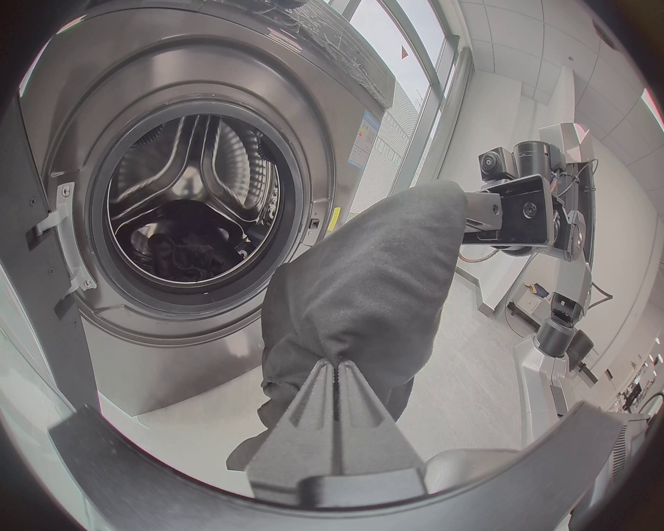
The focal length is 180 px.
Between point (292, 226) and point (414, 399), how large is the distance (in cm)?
71.2

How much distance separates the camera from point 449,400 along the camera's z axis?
1.770 ft

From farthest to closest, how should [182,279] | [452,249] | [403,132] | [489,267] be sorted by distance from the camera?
[489,267], [403,132], [182,279], [452,249]

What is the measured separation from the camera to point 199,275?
0.305m

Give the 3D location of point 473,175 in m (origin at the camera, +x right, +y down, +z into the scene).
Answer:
(1.670, -1.056, 1.624)

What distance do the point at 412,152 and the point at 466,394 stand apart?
210.8 centimetres

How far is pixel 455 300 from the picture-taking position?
143.1 centimetres

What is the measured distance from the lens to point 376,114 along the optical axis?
0.287m

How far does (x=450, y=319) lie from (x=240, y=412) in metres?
1.325

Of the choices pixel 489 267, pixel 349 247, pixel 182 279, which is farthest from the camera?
pixel 489 267

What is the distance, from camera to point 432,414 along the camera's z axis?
1.572 feet

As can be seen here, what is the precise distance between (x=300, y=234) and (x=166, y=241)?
0.972 feet

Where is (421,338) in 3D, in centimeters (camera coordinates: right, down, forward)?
(5.1, 4.2, 9.0)

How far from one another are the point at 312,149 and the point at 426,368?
2.932 ft

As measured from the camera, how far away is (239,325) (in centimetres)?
33.9

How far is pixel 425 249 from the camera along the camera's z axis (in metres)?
0.089

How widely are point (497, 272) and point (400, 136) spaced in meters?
1.672

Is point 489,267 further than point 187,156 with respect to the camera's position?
Yes

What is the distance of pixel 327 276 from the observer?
119 millimetres

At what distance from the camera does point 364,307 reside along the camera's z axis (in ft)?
0.296

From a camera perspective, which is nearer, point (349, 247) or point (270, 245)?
point (349, 247)

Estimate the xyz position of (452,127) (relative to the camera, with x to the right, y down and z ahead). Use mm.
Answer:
(1397, -1582, 1498)
